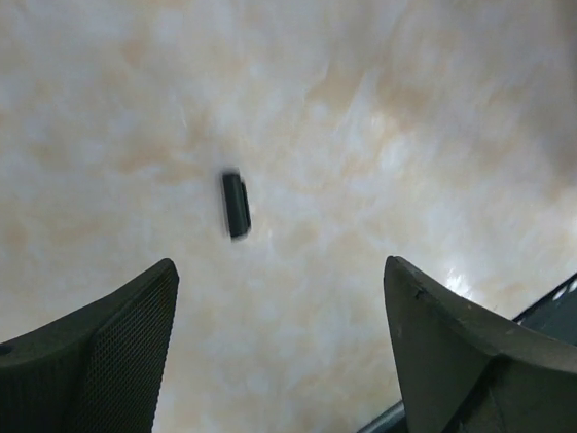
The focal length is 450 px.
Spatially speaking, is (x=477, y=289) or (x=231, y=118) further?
(x=477, y=289)

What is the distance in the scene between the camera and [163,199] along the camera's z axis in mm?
268

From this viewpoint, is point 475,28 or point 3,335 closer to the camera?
point 3,335

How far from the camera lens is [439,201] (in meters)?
0.325

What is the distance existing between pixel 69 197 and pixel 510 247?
322mm

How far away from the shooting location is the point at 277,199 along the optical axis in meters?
0.289

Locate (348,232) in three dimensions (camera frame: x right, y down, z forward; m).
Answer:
(0.041, 0.011, 0.310)

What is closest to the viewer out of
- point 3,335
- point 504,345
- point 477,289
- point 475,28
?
point 504,345

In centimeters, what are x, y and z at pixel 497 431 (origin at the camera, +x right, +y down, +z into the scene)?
(3.3, 3.4, 7.1)

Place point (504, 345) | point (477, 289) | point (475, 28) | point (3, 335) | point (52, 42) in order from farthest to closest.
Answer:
point (477, 289) → point (475, 28) → point (3, 335) → point (52, 42) → point (504, 345)

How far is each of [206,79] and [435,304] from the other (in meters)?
0.204

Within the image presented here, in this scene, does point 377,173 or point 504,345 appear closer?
point 504,345

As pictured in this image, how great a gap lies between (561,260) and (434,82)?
0.648ft

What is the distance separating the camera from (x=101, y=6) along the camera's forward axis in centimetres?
23.3

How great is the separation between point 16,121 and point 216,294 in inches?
6.05

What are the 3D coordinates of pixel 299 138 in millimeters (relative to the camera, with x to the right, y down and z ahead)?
(7, -50, 283)

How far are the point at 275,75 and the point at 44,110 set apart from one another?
132mm

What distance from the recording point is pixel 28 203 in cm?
24.6

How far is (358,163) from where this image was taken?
0.299 m

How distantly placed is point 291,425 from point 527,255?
0.231m

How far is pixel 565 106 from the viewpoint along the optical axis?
33.7cm

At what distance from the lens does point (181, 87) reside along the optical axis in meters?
0.255

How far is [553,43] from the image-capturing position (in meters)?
0.321
